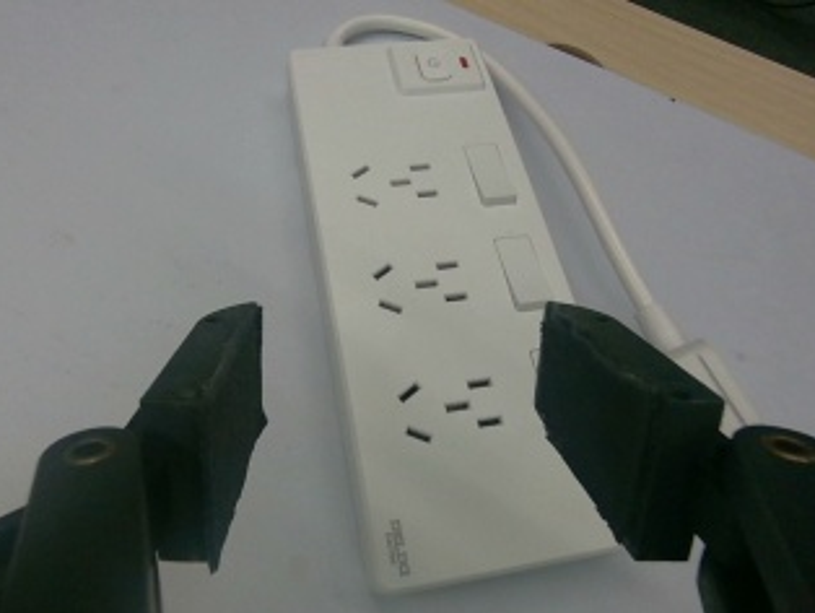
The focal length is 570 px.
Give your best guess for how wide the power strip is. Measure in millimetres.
83
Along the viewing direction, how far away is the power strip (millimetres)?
200
